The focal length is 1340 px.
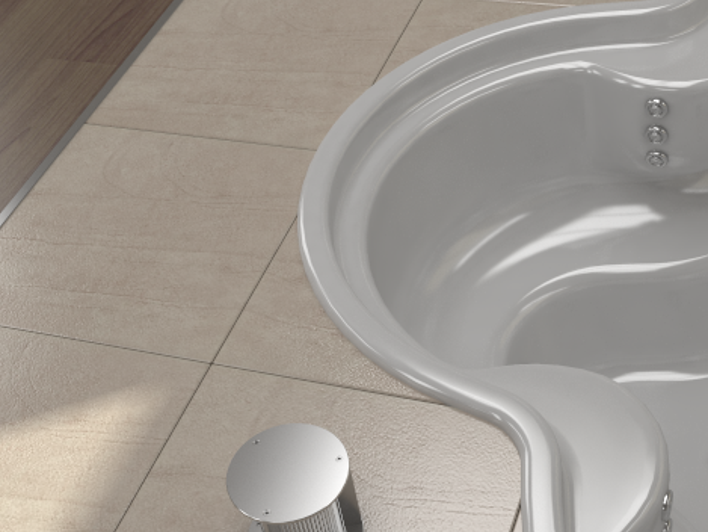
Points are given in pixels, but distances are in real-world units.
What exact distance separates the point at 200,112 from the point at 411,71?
0.39 meters

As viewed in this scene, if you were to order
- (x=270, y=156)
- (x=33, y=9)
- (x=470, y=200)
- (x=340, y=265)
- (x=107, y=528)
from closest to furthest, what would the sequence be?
(x=107, y=528) → (x=340, y=265) → (x=270, y=156) → (x=470, y=200) → (x=33, y=9)

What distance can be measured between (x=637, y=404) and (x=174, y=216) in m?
0.83

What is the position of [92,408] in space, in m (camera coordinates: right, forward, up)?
(-0.37, 1.92, -0.20)

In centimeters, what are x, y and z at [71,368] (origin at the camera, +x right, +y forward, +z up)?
(-42, 199, -15)

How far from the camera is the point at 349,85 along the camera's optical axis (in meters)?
2.42

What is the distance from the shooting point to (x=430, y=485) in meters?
1.73

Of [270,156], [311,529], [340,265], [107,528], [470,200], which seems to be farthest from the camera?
[470,200]

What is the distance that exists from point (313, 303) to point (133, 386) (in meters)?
0.29

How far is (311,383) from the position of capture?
1.89 meters

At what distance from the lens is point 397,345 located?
6.22 feet

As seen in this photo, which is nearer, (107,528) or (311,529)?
(311,529)

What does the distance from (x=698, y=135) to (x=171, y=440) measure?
3.79 ft

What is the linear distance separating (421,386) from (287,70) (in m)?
0.86

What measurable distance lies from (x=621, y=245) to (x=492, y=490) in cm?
99

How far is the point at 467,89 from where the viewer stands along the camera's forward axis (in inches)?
96.1

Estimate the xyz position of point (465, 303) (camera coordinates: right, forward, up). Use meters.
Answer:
(0.21, 2.52, -0.07)

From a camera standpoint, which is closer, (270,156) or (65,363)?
(65,363)

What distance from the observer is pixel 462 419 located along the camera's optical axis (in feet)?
5.92

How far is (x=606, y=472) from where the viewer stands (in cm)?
176

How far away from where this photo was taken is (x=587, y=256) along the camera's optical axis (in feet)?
8.44

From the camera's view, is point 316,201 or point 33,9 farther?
point 33,9

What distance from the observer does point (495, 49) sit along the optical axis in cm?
245
